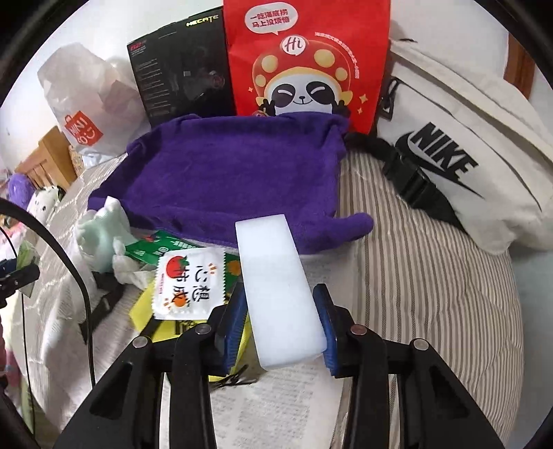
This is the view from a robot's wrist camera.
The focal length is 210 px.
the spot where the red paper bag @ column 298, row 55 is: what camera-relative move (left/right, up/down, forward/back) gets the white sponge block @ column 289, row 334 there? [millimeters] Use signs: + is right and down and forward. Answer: [21, -290, 138]
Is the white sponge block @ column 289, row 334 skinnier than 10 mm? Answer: Nope.
